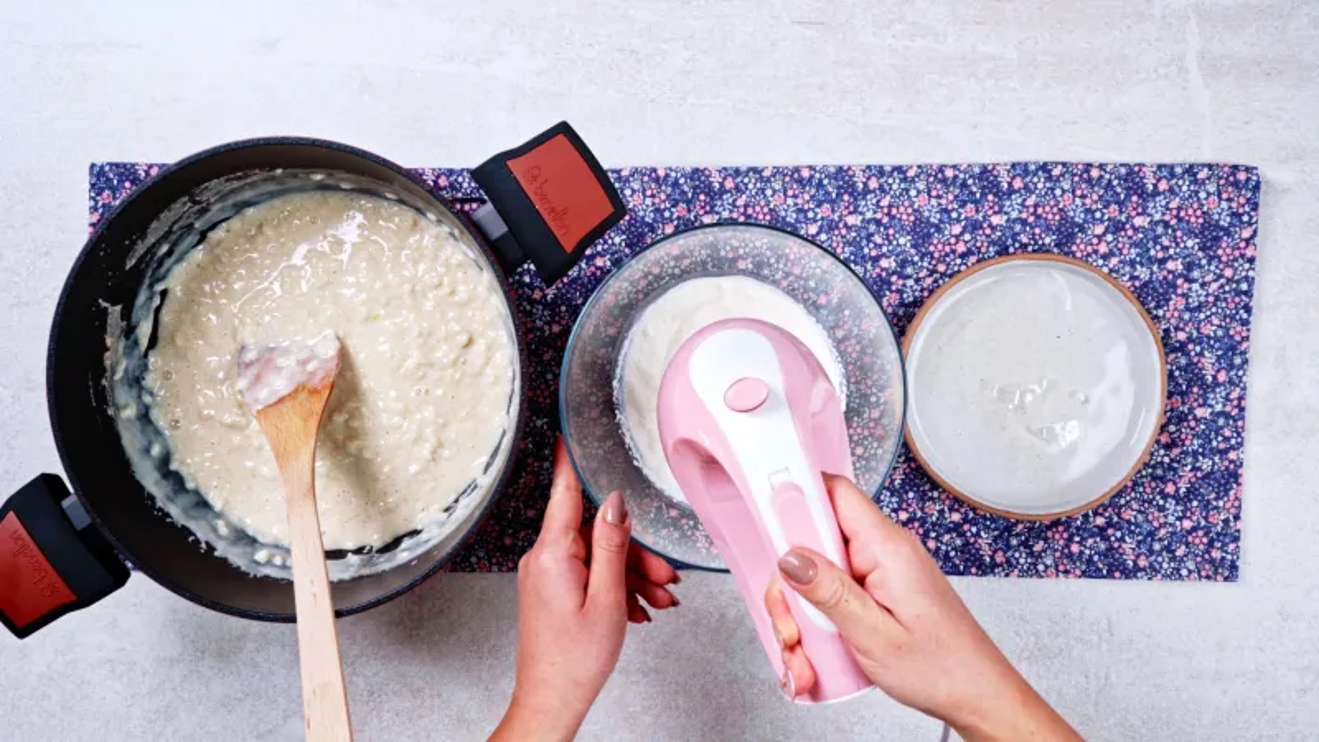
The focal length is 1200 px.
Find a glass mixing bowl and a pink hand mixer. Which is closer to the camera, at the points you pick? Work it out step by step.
Glass mixing bowl: pixel (708, 261), depth ≈ 69.9 cm
Pink hand mixer: pixel (764, 472), depth ≈ 54.7 cm
Compare the depths: 54.7 < 69.9
Closer to the camera: pink hand mixer
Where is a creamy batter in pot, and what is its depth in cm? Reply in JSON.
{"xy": [381, 385], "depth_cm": 66.5}
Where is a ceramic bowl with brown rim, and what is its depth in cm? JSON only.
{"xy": [1032, 386], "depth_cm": 74.2}
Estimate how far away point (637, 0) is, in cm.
74.7
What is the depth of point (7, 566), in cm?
63.3
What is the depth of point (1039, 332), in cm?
74.0
